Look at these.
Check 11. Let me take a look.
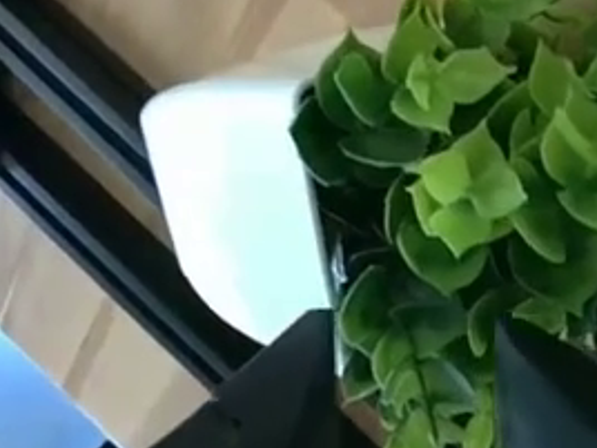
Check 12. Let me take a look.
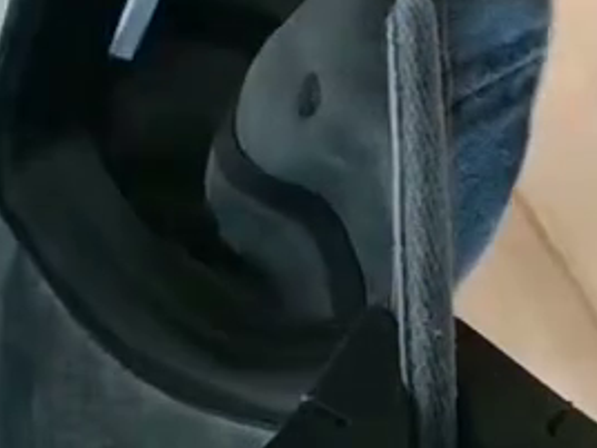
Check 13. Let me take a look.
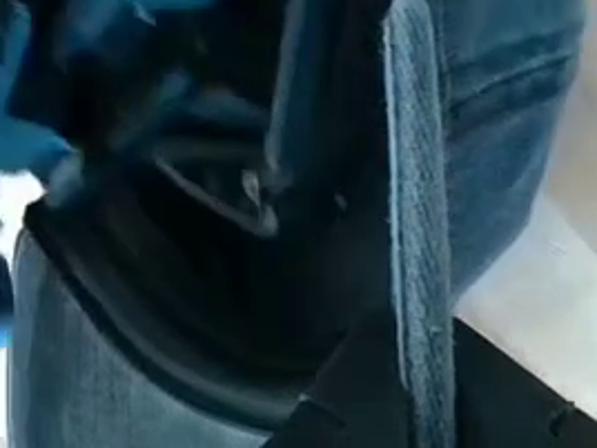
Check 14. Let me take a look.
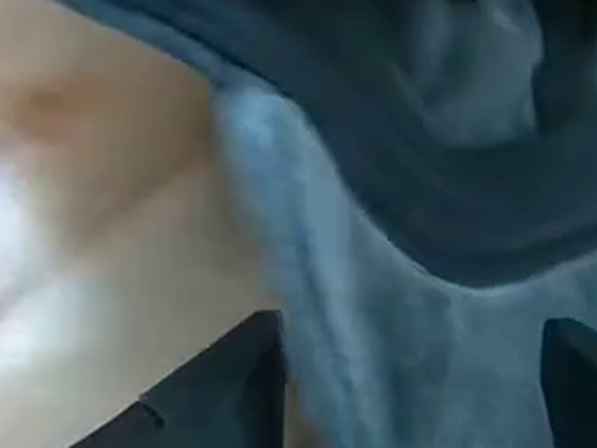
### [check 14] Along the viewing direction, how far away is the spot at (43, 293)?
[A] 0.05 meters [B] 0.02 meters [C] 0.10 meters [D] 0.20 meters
[C]

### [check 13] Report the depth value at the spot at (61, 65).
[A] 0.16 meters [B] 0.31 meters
[A]

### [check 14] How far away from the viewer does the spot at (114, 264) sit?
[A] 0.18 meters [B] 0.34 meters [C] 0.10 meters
[C]

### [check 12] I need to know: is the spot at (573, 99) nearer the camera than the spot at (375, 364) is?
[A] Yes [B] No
[B]

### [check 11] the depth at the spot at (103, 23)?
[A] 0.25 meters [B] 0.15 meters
[A]

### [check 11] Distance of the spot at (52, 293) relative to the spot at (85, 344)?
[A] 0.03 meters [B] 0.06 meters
[A]

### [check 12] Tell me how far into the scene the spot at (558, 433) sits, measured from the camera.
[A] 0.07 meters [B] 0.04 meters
[A]

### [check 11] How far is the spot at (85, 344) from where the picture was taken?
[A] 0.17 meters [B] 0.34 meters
[B]

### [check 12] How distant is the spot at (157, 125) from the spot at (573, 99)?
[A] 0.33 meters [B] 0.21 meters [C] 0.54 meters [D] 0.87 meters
[B]

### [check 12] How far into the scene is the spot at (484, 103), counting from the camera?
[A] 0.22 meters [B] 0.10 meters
[B]

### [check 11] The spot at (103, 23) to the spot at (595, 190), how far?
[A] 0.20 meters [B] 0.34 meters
[A]

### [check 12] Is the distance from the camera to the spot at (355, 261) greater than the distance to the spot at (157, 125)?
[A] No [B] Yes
[A]

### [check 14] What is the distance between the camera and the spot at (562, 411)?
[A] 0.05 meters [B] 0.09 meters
[B]

